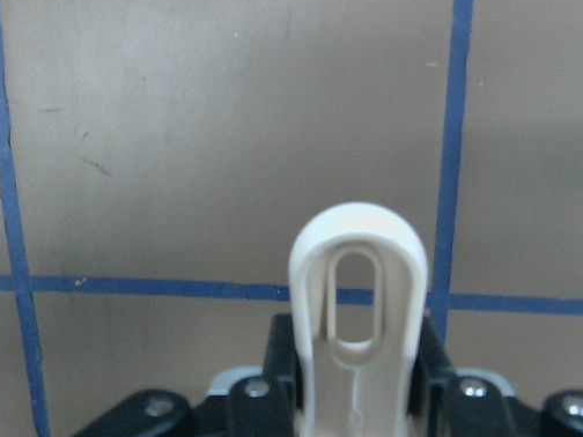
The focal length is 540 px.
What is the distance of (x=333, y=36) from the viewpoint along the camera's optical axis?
0.885 feet

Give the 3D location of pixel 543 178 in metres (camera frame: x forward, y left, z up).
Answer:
(0.273, -0.130, 0.021)

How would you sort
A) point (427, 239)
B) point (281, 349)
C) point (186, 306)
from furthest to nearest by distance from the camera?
point (186, 306) → point (427, 239) → point (281, 349)

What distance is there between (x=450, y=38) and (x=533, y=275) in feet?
0.434

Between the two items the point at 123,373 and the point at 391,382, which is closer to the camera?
the point at 391,382

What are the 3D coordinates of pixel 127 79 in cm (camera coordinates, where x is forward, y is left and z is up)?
(28.4, 8.6, 7.3)

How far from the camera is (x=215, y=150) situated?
287 mm

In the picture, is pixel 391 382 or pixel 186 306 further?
pixel 186 306

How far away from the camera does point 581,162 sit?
0.882 feet

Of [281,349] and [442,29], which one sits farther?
[442,29]

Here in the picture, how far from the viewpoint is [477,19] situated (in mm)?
261

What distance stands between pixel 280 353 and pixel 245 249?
0.171m

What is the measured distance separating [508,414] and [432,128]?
0.200 metres

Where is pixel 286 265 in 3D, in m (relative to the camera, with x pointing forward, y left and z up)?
(0.297, 0.003, -0.026)

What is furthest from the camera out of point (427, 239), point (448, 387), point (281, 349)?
point (427, 239)

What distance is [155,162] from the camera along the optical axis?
292 millimetres

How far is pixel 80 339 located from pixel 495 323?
0.239 m

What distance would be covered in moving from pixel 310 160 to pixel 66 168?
5.27 inches

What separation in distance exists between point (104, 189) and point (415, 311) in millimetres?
221

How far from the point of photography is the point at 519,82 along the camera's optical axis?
265 mm

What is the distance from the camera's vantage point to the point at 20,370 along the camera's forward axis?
32.8cm

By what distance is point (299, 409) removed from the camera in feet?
0.429

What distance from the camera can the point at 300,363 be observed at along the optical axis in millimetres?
131
